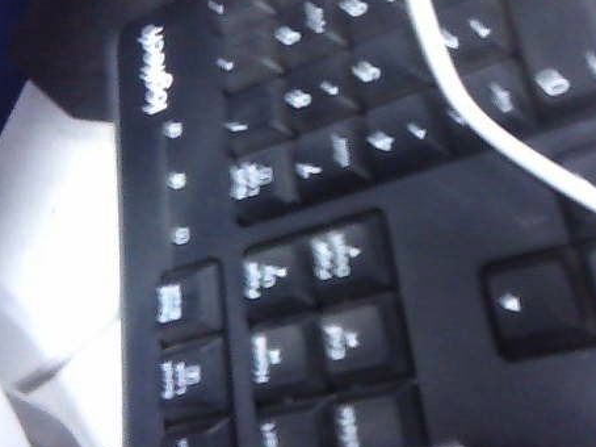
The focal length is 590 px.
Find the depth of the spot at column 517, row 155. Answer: 11.8 cm.
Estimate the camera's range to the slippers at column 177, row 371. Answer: No slippers in view, so I can't say.
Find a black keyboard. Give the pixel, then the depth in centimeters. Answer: column 439, row 249, 12.7 cm
